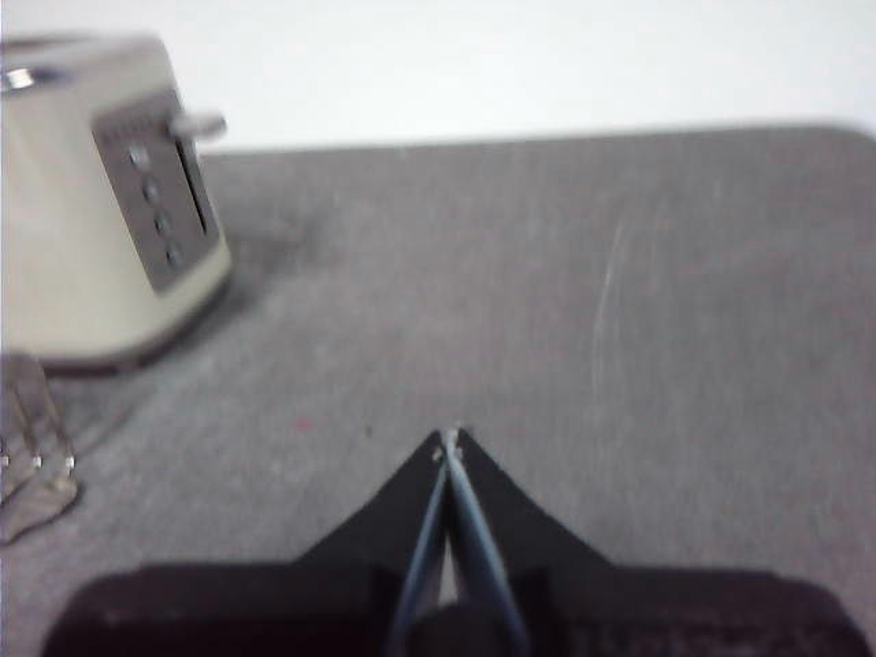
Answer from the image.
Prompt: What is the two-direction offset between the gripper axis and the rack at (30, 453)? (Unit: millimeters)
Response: left by 220, then down by 108

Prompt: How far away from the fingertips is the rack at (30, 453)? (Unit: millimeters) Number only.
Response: 302

